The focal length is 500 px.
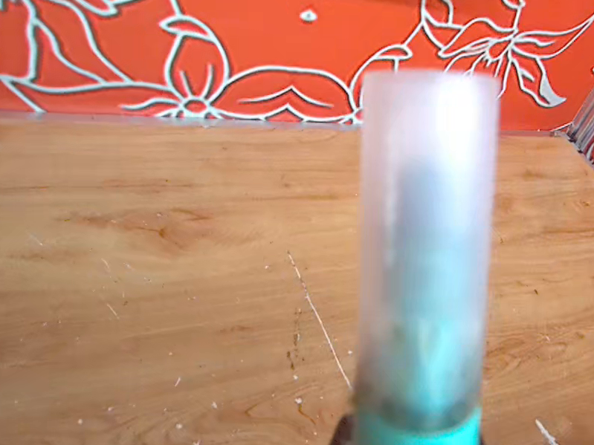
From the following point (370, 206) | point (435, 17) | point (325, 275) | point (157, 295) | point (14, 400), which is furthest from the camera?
point (435, 17)

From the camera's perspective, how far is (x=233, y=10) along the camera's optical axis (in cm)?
56.9

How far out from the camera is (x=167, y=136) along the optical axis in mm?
602

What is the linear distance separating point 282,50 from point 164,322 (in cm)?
33.1

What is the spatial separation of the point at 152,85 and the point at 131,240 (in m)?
0.200

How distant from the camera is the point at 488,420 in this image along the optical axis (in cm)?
44.8

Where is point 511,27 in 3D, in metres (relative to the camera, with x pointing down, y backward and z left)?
(-0.269, -0.671, -0.317)

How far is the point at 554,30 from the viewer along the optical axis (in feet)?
2.280

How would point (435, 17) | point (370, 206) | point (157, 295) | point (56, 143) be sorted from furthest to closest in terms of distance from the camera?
point (435, 17) → point (56, 143) → point (157, 295) → point (370, 206)

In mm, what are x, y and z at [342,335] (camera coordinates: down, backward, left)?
(95, -477, -46)

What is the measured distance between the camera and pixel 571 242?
63.4 cm

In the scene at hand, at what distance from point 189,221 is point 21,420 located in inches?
7.83

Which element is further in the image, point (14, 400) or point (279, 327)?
point (279, 327)

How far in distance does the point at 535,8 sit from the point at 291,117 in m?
0.388

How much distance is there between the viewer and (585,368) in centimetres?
50.1

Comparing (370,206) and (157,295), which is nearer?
(370,206)

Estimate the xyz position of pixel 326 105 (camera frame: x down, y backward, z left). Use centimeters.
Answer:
(-15.5, -69.3, -4.5)

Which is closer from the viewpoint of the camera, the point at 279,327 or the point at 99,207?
the point at 279,327

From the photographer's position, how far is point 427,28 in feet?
2.098

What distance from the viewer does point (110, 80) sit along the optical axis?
1.966 ft

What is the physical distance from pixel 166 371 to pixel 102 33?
1.114 ft

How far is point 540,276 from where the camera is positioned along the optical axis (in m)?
0.578

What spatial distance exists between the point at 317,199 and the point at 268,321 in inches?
6.45
